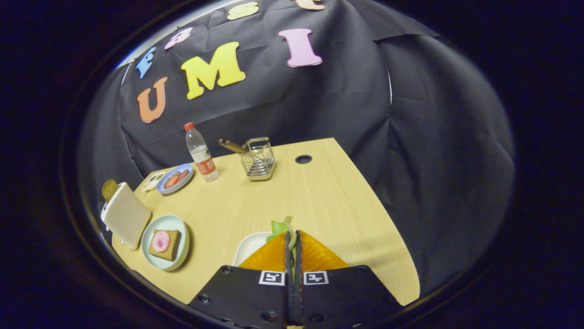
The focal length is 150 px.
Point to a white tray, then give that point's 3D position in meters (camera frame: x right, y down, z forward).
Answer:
[248, 246], at (-0.087, 0.168, 0.220)

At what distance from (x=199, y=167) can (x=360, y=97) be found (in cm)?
79.1

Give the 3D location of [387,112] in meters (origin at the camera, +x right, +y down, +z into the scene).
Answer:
(0.483, -0.334, 0.620)

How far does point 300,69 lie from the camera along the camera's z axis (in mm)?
548

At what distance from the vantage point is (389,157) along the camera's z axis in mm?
716

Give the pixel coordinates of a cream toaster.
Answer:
(125, 214)

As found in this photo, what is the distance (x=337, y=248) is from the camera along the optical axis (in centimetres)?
20.0

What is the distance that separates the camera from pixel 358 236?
213 millimetres

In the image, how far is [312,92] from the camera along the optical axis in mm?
624

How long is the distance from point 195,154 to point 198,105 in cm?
44.0

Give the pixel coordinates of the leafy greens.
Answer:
(281, 227)

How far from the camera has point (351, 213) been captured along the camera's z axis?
0.269 m

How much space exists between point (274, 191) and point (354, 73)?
2.342 feet

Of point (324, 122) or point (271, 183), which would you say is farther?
point (324, 122)

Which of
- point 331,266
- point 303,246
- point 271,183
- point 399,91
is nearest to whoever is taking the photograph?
point 331,266

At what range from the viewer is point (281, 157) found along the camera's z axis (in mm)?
533

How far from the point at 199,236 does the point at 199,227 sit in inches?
1.24

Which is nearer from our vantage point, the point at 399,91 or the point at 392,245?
the point at 392,245

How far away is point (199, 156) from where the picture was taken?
1.329 feet

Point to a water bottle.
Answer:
(201, 153)

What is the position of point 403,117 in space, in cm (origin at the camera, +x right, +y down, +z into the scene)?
(50.9, -27.1, 51.8)

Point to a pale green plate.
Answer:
(149, 241)
